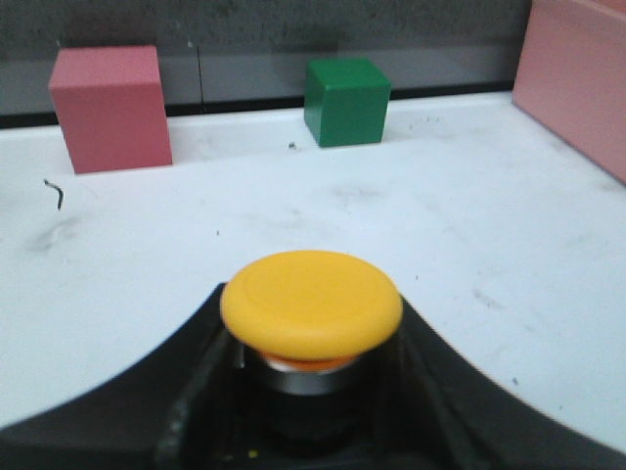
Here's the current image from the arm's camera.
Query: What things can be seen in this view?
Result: A pinkish-red block, a green block, part of a pink object at the right, and a rounded yellow-orange piece on a dark blurry part, with a whitish surface behind.
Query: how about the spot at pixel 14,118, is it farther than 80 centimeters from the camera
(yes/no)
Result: No.
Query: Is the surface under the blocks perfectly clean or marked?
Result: Marked with smudges and specks
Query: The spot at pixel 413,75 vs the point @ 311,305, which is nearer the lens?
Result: point @ 311,305
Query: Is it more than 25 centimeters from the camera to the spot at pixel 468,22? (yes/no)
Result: Yes.
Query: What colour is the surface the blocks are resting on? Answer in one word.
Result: White
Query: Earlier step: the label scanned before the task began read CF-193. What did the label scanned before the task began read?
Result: CF-193
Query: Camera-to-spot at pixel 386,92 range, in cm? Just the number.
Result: 33.1
